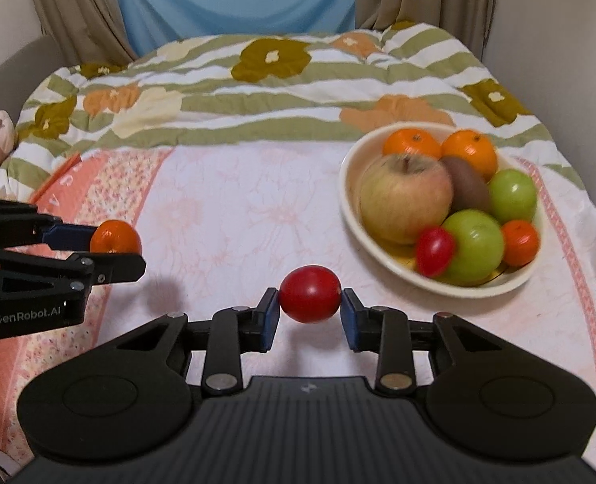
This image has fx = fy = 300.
Is the quilt at (263,83) nearer to the camera than the red tomato at (310,294), or the other way round?
The red tomato
What distance separates point (374,208) from the camera?
20.5 cm
How long would a straight line from the full bowl at (345,187) to the crowded bowl at (405,274) be?
8.9 cm
Identify the one closer to the camera: the crowded bowl at (405,274) or the bed at (243,203).
The crowded bowl
Estimate depth: the full bowl at (345,187).
23.9 cm
Ranking point (431,89) and point (341,11) by distance from the camera, which comes out farther?
Point (341,11)
What depth does the camera see point (127,286) at?
23.8 cm
